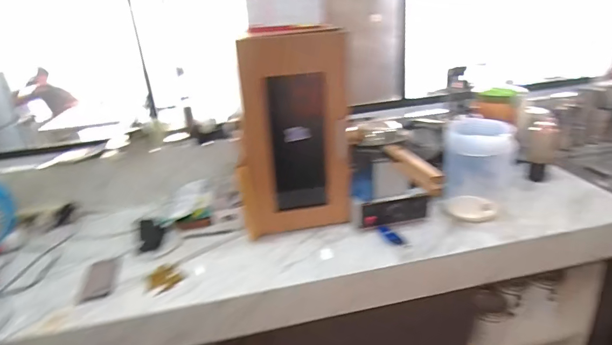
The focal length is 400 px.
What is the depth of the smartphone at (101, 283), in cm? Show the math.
Edges: (120, 257), (77, 303)
True size across the view ≈ 16.2 cm
Size in the image = √((120 − 77)² + (303 − 257)²) = 63 px
Depth = focal length × true size / size in the image = 400 × 16.2 / 63 = 102.9 cm
